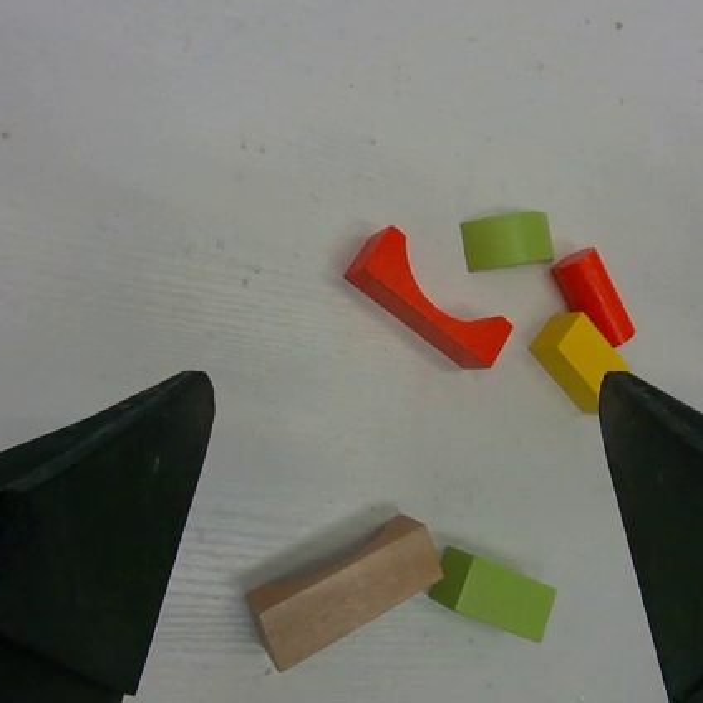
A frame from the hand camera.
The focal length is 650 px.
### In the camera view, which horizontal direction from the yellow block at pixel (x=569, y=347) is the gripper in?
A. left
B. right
A.

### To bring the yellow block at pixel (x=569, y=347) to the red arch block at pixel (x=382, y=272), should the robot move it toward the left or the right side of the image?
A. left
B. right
A.

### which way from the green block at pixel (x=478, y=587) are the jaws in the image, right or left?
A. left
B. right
A.

